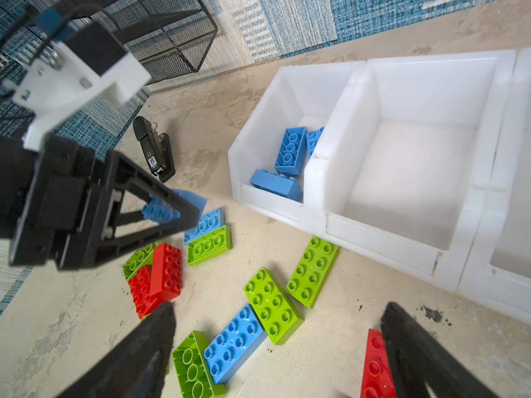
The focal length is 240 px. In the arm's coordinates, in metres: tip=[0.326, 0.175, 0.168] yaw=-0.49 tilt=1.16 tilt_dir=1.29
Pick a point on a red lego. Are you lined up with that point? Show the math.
Red lego: at (377, 376)
Going straight down, the gripper lands at: (351, 349)
Error right in the picture ≈ 0.019 m
Error up in the picture ≈ -0.018 m
Picture right, in the arm's axes = (cos(yaw), sin(yaw)) = (cos(-0.49), sin(-0.49)) = (0.882, -0.471)
Picture up, in the arm's axes = (-sin(yaw), cos(yaw)) = (0.471, 0.882)
Move = error right × picture right + error up × picture up = 0.019 × (0.882, -0.471) + (-0.018) × (0.471, 0.882) = (0.008, -0.025) m
Target = tip + move = (0.326, 0.175) + (0.008, -0.025) = (0.334, 0.150) m
Distance to move = √(0.008² + (-0.025)²) = 0.026 m
Lined up (within 0.02 m)? 0.026 ≥ 0.02, so no
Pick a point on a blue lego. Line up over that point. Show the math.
Blue lego: at (230, 349)
Going straight down, the gripper lands at: (351, 349)
Error right in the picture ≈ -0.114 m
Error up in the picture ≈ 0.003 m
Picture right, in the arm's axes = (cos(yaw), sin(yaw)) = (cos(-0.49), sin(-0.49)) = (0.882, -0.471)
Picture up, in the arm's axes = (-sin(yaw), cos(yaw)) = (0.471, 0.882)
Move = error right × picture right + error up × picture up = -0.114 × (0.882, -0.471) + 0.003 × (0.471, 0.882) = (-0.099, 0.056) m
Target = tip + move = (0.326, 0.175) + (-0.099, 0.056) = (0.227, 0.231) m
Distance to move = √((-0.099)² + 0.056²) = 0.114 m
Lined up to begin with (within 0.02 m)? 0.114 ≥ 0.02, so no
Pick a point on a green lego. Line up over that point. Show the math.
Green lego: at (281, 320)
Going straight down, the gripper lands at: (351, 349)
Error right in the picture ≈ -0.056 m
Error up in the picture ≈ 0.022 m
Picture right, in the arm's axes = (cos(yaw), sin(yaw)) = (cos(-0.49), sin(-0.49)) = (0.882, -0.471)
Picture up, in the arm's axes = (-sin(yaw), cos(yaw)) = (0.471, 0.882)
Move = error right × picture right + error up × picture up = -0.056 × (0.882, -0.471) + 0.022 × (0.471, 0.882) = (-0.039, 0.046) m
Target = tip + move = (0.326, 0.175) + (-0.039, 0.046) = (0.287, 0.221) m
Distance to move = √((-0.039)² + 0.046²) = 0.060 m
Lined up to begin with (within 0.02 m)? 0.060 ≥ 0.02, so no
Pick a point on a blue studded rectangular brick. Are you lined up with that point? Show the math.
Blue studded rectangular brick: at (279, 185)
Going straight down, the gripper lands at: (351, 349)
Error right in the picture ≈ -0.047 m
Error up in the picture ≈ 0.155 m
Picture right, in the arm's axes = (cos(yaw), sin(yaw)) = (cos(-0.49), sin(-0.49)) = (0.882, -0.471)
Picture up, in the arm's axes = (-sin(yaw), cos(yaw)) = (0.471, 0.882)
Move = error right × picture right + error up × picture up = -0.047 × (0.882, -0.471) + 0.155 × (0.471, 0.882) = (0.032, 0.159) m
Target = tip + move = (0.326, 0.175) + (0.032, 0.159) = (0.358, 0.334) m
Distance to move = √(0.032² + 0.159²) = 0.162 m
Lined up (within 0.02 m)? 0.162 ≥ 0.02, so no
